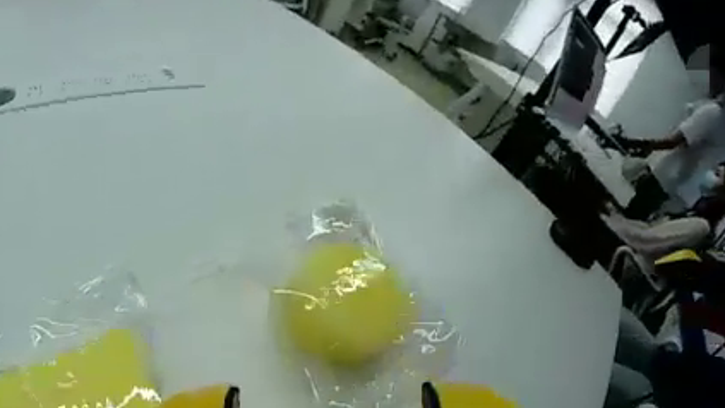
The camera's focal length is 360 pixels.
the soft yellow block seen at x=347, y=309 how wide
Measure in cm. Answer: 8 cm
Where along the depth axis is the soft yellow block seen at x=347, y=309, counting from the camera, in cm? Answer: 20 cm
